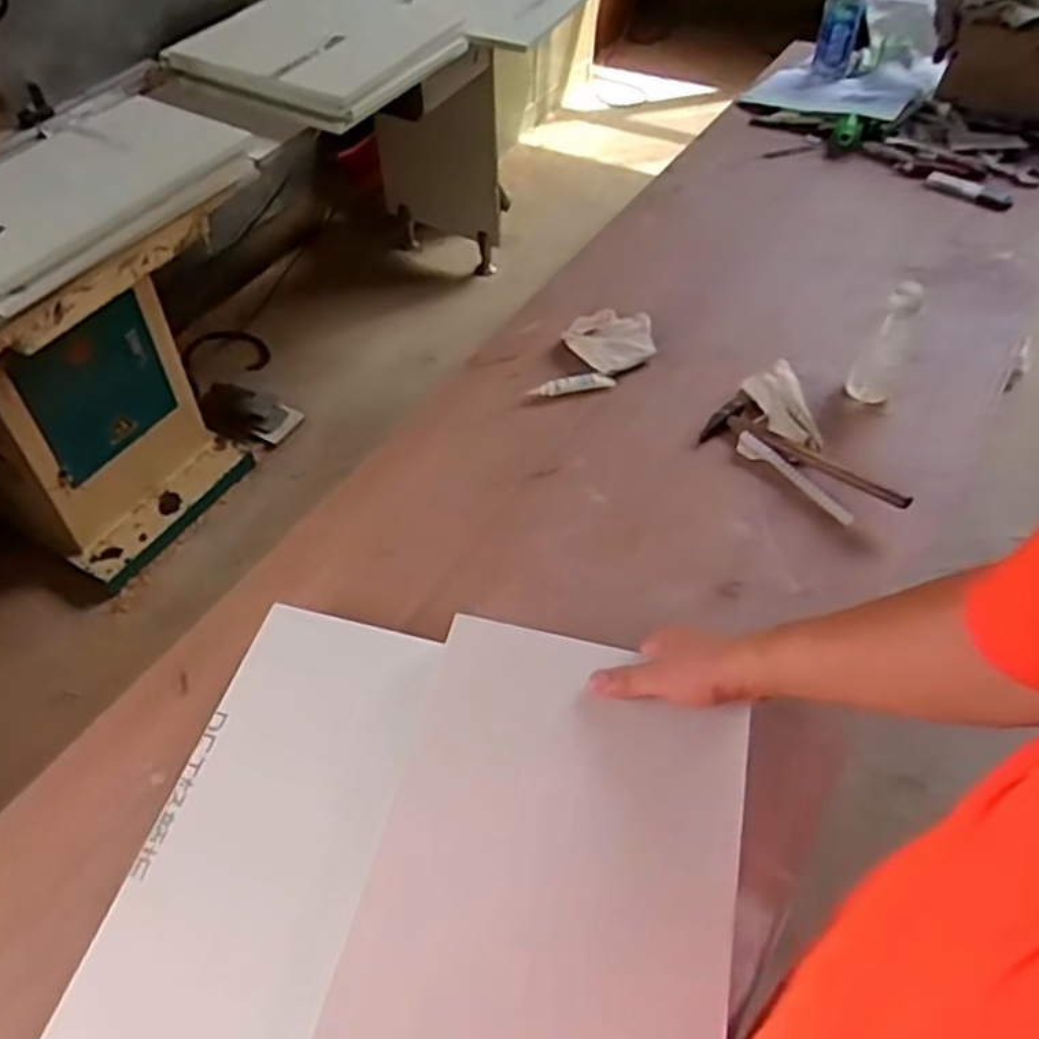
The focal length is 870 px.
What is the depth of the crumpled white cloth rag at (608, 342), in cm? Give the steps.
Endpoints: (560, 339), (653, 339)
Actual span ~ 12.3 cm
Span in pixels = 653 - 560 = 93 px
Distance = focal length * actual span / span in pixels = 870 * 12.3 / 93 = 115.1 cm
